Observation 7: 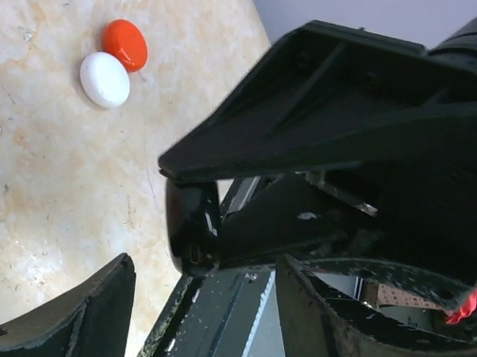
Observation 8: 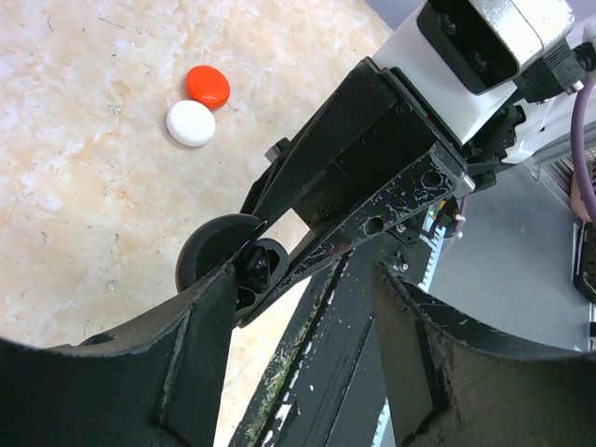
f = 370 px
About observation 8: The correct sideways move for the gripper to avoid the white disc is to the right.
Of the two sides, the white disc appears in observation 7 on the left.
